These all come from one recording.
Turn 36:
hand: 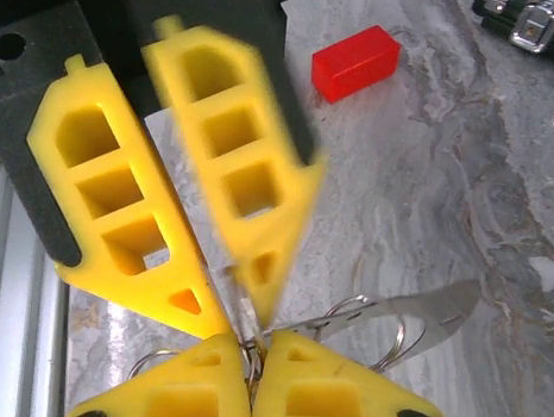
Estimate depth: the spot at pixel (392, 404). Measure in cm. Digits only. 6.7
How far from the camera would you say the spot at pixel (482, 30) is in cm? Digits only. 38.5
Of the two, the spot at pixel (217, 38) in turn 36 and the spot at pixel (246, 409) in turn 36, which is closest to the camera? spot at pixel (246, 409) in turn 36
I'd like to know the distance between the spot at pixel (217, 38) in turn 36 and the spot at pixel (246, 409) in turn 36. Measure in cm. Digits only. 6.6
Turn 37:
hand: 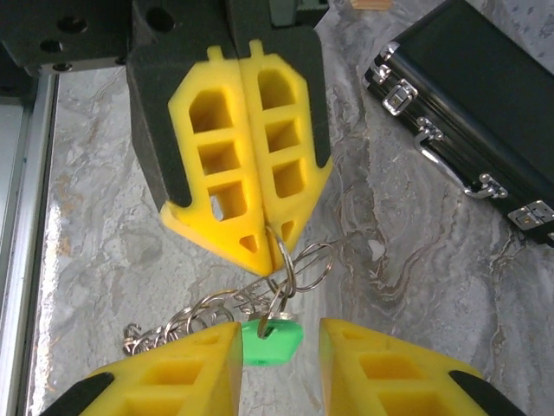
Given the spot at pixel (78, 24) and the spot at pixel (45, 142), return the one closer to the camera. spot at pixel (78, 24)
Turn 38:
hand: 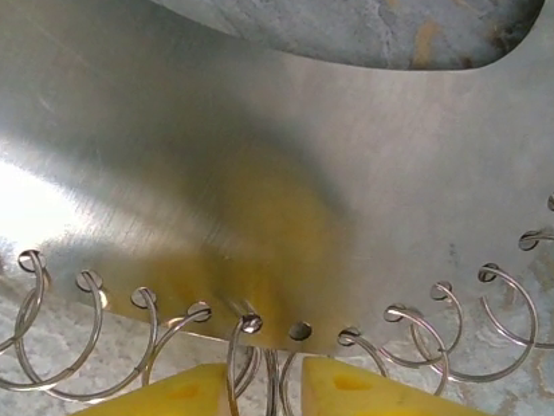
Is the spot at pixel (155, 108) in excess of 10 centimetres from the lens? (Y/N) N.
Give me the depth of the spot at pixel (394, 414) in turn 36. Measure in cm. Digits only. 6.5
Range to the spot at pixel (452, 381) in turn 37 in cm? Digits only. 6.0
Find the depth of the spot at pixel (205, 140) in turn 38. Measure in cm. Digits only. 8.6
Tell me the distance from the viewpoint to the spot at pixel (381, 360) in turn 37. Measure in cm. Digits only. 7.2
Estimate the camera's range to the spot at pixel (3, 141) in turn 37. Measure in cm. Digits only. 28.3
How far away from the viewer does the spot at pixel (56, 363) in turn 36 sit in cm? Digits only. 27.2
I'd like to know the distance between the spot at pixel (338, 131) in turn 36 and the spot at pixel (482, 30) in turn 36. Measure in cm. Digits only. 16.0
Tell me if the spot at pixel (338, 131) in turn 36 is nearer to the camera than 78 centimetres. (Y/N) Y.
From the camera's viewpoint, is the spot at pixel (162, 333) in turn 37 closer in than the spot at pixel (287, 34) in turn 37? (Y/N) N.
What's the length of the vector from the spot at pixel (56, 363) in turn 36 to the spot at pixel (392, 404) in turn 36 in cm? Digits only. 26.1
